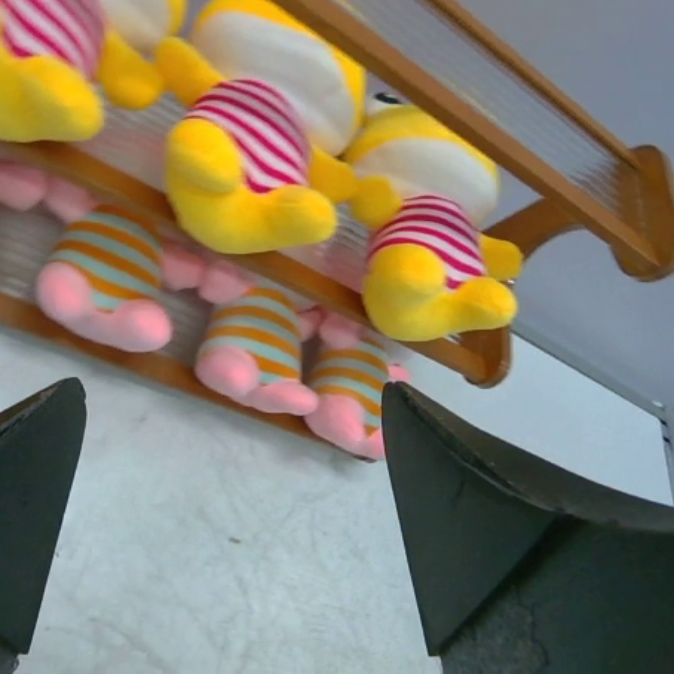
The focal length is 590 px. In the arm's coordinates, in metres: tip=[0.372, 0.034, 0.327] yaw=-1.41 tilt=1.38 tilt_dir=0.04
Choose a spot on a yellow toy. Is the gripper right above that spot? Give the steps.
Yellow toy: at (428, 187)
Going straight down, the gripper lands at: (7, 520)
Gap right in the image ≈ 0.187 m
Gap up in the image ≈ 0.204 m
Image right, in the arm's axes = (cos(yaw), sin(yaw)) = (cos(-1.41), sin(-1.41)) = (0.160, -0.987)
Image up, in the arm's axes = (-sin(yaw), cos(yaw)) = (0.987, 0.160)
Move = gap right · image right + gap up · image up = 0.187 · (0.160, -0.987) + 0.204 · (0.987, 0.160) = (0.231, -0.152) m
Goal = tip + move = (0.372, 0.034) + (0.231, -0.152) = (0.603, -0.118) m
Distance to move = √(0.231² + (-0.152)²) = 0.277 m
Lined up (within 0.02 m)? 0.277 ≥ 0.02, so no
